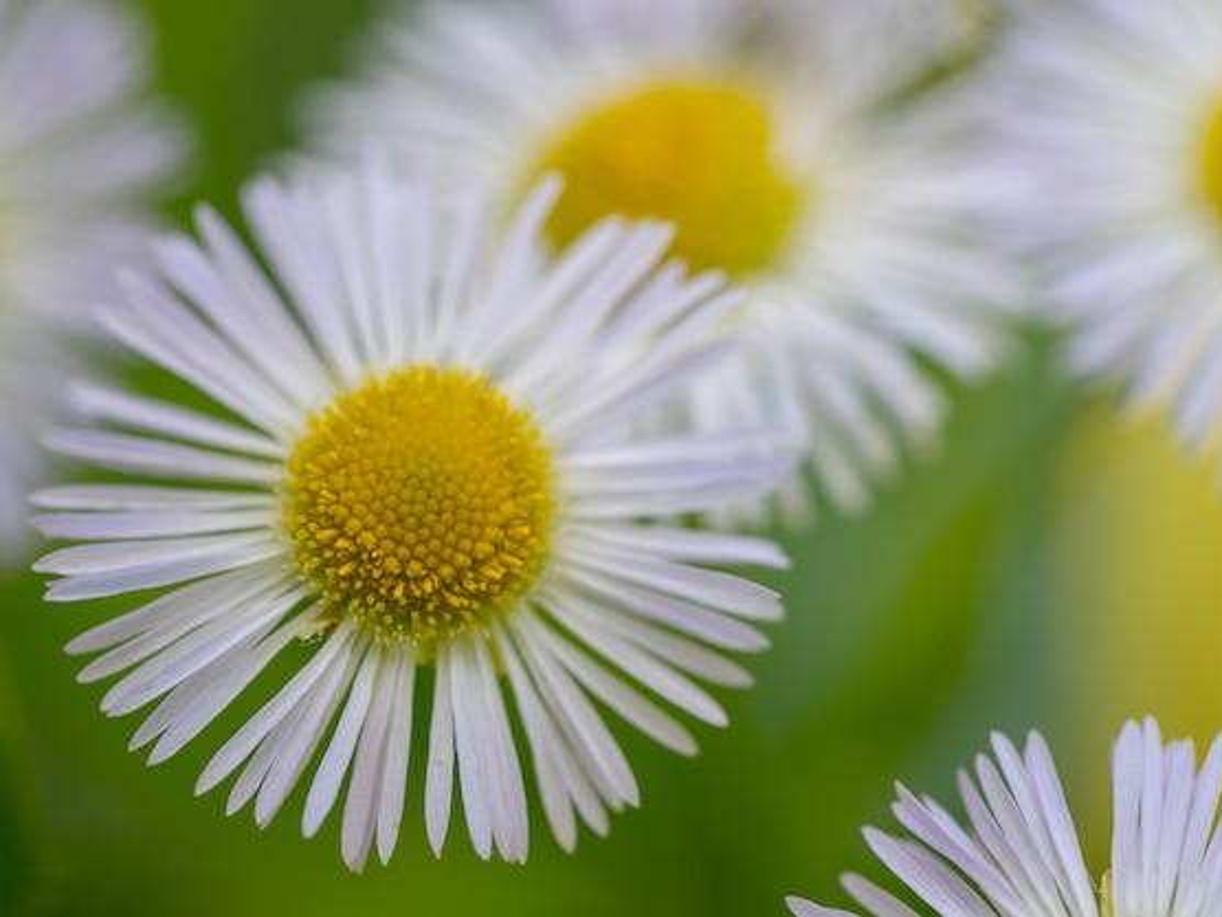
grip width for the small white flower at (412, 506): 1.7 cm.
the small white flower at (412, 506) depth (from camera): 6.6 cm.
